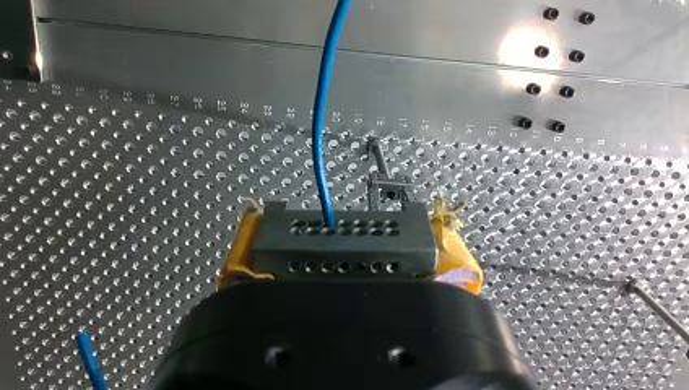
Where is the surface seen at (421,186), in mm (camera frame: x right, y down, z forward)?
(74, -14, 455)

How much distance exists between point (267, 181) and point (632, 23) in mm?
340

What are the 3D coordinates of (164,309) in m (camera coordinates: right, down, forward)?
(-0.182, 0.111, 0.500)

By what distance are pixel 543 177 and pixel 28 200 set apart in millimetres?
480

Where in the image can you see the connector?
(342, 239)

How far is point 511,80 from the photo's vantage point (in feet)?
1.378

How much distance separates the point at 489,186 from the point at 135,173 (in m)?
0.327

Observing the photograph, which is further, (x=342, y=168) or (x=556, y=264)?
(x=556, y=264)

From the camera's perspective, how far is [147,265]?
48.1cm

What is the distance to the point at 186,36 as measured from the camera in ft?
1.322

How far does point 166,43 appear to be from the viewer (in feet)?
1.326

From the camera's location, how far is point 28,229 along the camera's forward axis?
0.464m

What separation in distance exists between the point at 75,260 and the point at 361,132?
1.011 ft

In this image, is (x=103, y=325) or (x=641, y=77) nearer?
(x=641, y=77)

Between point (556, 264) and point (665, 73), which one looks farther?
point (556, 264)

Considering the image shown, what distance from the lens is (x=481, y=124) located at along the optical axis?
0.434 metres

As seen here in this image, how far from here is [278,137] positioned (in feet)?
1.428

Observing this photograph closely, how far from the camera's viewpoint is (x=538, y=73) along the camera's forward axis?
0.418 meters
